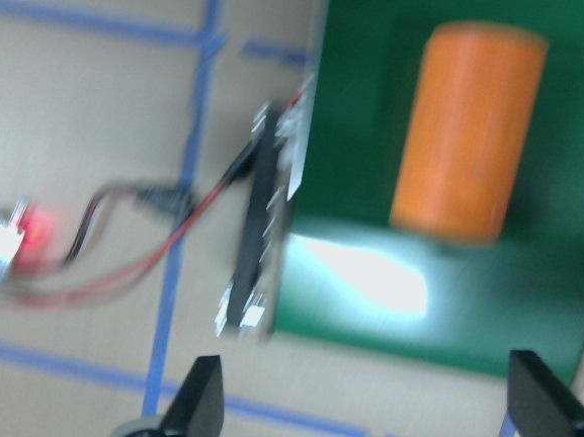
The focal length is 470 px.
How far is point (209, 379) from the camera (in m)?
0.13
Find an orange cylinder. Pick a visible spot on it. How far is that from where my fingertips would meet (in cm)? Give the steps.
Where the fingertips would meet: at (361, 364), depth ≈ 16.0 cm
Orange cylinder: at (480, 67), depth ≈ 18.7 cm
Forward = object depth − fingertip depth = 18.7 − 16.0 = 2.7 cm
Right of the fingertips ≈ 5.0 cm
Down from the fingertips ≈ -10.9 cm
Straight-line distance = √(forward² + right² + down²) = √(2.7² + 5.0² + (-10.9)²) = 12.3 cm
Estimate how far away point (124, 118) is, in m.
0.30
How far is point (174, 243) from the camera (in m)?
0.31
